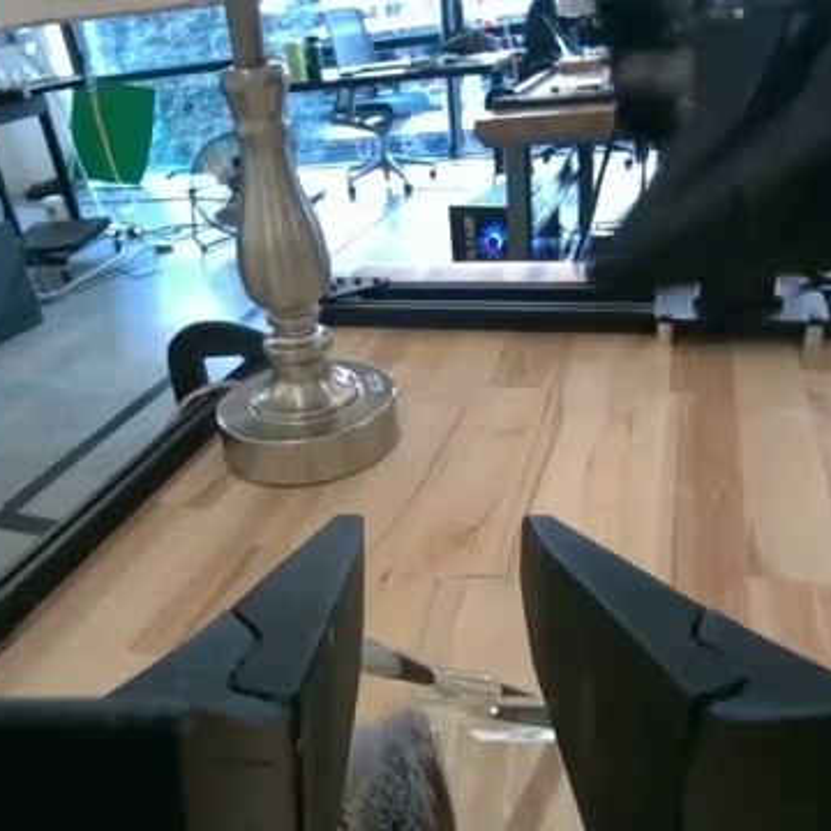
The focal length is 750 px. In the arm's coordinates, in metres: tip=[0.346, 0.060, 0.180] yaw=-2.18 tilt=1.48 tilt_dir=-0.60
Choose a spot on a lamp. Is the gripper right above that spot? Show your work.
Lamp: at (287, 347)
Where the gripper would land: below the image
Error right in the image ≈ -0.085 m
Error up in the image ≈ 0.368 m
Image right, in the arm's axes = (cos(yaw), sin(yaw)) = (cos(-2.18), sin(-2.18)) = (-0.572, -0.820)
Image up, in the arm's axes = (-sin(yaw), cos(yaw)) = (0.820, -0.572)
Move = error right × image right + error up × image up = -0.085 × (-0.572, -0.820) + 0.368 × (0.820, -0.572) = (0.350, -0.141) m
New position = tip + move = (0.346, 0.060) + (0.350, -0.141) = (0.696, -0.081) m
Distance to move = √(0.350² + (-0.141)²) = 0.377 m
Lined up (within 0.02 m)? 0.377 ≥ 0.02, so no
